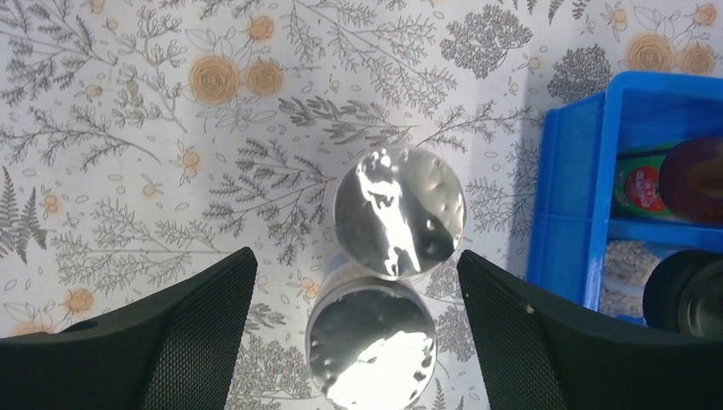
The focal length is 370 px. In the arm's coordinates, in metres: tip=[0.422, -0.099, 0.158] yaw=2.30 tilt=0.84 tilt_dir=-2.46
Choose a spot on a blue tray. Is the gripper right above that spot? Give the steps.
Blue tray: pixel (656, 108)
Going straight down, the gripper lands at: (357, 254)
Gap right in the picture ~ 0.208 m
Gap up in the picture ~ 0.086 m
Picture right, in the arm's axes = (cos(yaw), sin(yaw)) = (cos(2.30), sin(2.30)) = (-0.666, 0.746)
Picture up, in the arm's axes = (-sin(yaw), cos(yaw)) = (-0.746, -0.666)
Move = gap right * picture right + gap up * picture up = 0.208 * (-0.666, 0.746) + 0.086 * (-0.746, -0.666) = (-0.203, 0.098) m
Target = tip + move = (0.422, -0.099) + (-0.203, 0.098) = (0.219, -0.001) m
Length of the move = sqrt((-0.203)**2 + 0.098**2) = 0.225 m
Lined up (within 0.02 m)? 0.225 >= 0.02, so no
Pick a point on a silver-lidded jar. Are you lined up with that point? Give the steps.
Silver-lidded jar: pixel (370, 329)
Going straight down, the gripper lands at: (357, 254)
Gap right in the picture ~ 0.006 m
Gap up in the picture ~ -0.031 m
Picture right, in the arm's axes = (cos(yaw), sin(yaw)) = (cos(2.30), sin(2.30)) = (-0.666, 0.746)
Picture up, in the arm's axes = (-sin(yaw), cos(yaw)) = (-0.746, -0.666)
Move = gap right * picture right + gap up * picture up = 0.006 * (-0.666, 0.746) + (-0.031) * (-0.746, -0.666) = (0.019, 0.025) m
Target = tip + move = (0.422, -0.099) + (0.019, 0.025) = (0.441, -0.074) m
Length of the move = sqrt(0.019**2 + 0.025**2) = 0.031 m
Lined up (within 0.02 m)? 0.031 >= 0.02, so no
